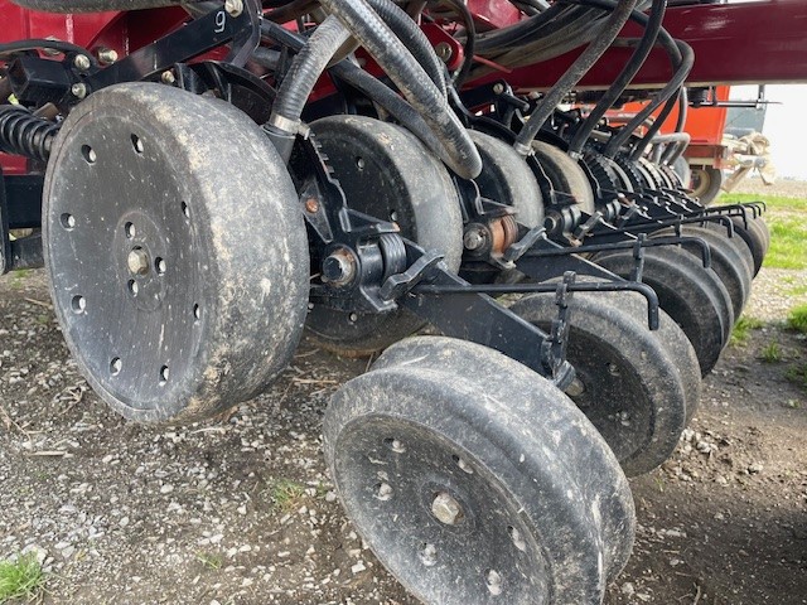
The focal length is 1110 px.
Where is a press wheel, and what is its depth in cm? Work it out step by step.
Location: (172, 252)
Endpoints: (136, 83), (204, 416)
Apparent size = √((204 - 136)² + (416 - 83)²) = 340 px
Actual size ≈ 40.0 cm
Depth = focal length × actual size / apparent size = 1110 × 40.0 / 340 = 130.6 cm
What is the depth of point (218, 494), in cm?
169.0
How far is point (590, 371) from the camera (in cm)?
163.3
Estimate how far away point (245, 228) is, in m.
1.242
